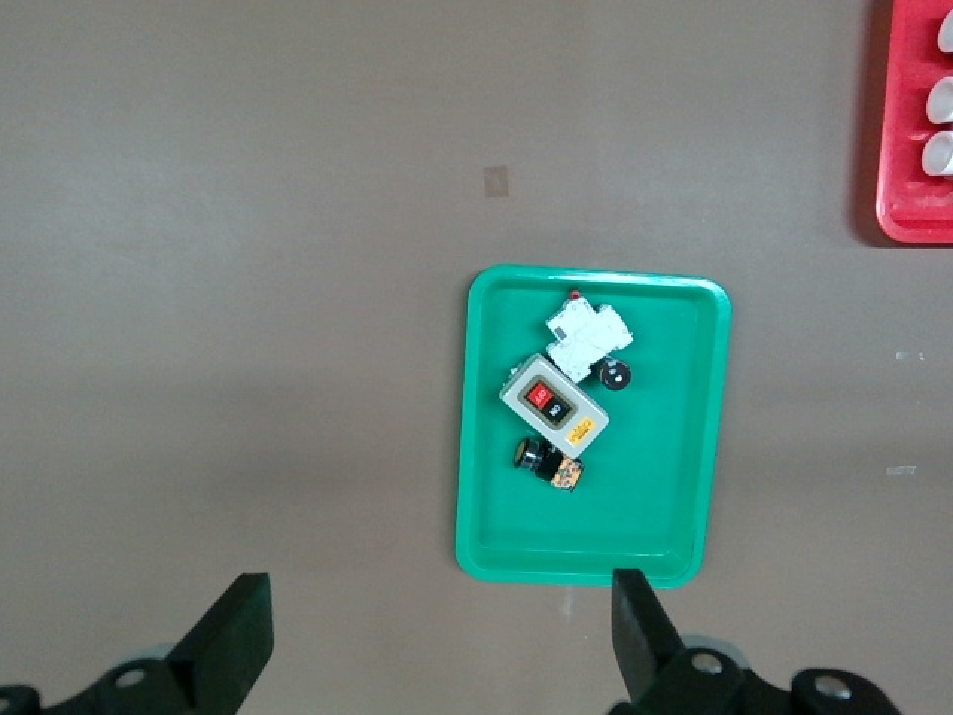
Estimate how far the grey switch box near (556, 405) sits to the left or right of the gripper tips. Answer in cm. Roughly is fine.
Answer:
Right by 8 centimetres
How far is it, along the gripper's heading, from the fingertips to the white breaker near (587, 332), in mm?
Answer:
Approximately 408 millimetres
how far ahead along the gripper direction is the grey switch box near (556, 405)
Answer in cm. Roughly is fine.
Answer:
Approximately 40 centimetres
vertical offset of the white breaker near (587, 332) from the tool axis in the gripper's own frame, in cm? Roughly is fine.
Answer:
Up by 6 centimetres
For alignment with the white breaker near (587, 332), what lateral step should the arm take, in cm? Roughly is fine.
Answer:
Right by 11 centimetres
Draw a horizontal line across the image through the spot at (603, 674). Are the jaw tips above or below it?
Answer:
Above
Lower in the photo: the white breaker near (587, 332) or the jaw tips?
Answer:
The jaw tips
